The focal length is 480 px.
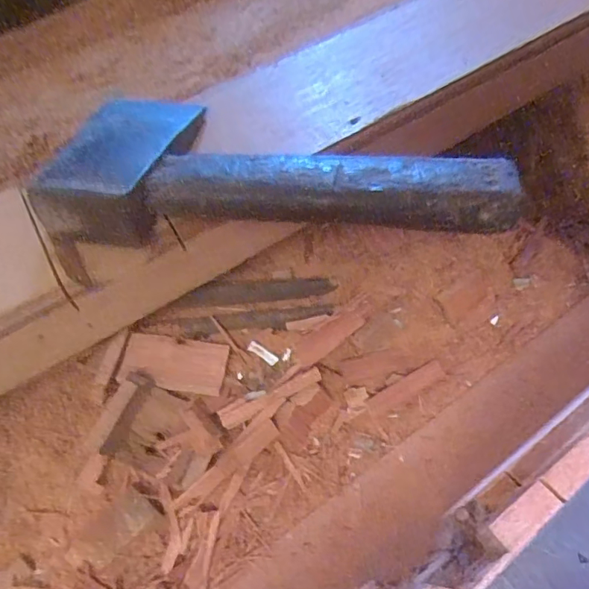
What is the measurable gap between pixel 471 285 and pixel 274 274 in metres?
0.138

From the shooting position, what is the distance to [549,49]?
32.5 cm

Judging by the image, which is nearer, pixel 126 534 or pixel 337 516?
pixel 126 534

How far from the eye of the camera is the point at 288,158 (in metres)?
0.232

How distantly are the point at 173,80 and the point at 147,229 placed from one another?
7.73 inches

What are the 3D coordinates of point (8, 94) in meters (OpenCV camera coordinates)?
(-0.234, -0.164, 0.396)

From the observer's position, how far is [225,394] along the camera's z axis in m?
0.287

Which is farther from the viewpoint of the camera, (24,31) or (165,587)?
(24,31)

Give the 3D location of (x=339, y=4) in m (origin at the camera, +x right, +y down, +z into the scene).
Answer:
(0.040, -0.258, 0.431)

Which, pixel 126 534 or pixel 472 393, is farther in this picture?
pixel 472 393

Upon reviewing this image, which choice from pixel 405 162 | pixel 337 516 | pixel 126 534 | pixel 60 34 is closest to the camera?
pixel 405 162

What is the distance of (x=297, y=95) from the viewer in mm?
312

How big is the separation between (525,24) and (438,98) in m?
0.091

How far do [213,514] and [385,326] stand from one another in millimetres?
152

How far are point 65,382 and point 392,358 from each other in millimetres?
205

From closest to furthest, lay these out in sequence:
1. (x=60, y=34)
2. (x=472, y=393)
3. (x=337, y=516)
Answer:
(x=337, y=516) < (x=472, y=393) < (x=60, y=34)

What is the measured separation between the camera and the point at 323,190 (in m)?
0.220

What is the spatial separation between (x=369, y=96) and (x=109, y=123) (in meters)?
0.157

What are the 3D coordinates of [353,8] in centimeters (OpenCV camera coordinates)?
(5.3, -25.4, 43.1)

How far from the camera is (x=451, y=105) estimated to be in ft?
1.006

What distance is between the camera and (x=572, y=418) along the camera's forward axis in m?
0.216

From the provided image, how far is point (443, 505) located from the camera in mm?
287

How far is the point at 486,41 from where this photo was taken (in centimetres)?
32.0
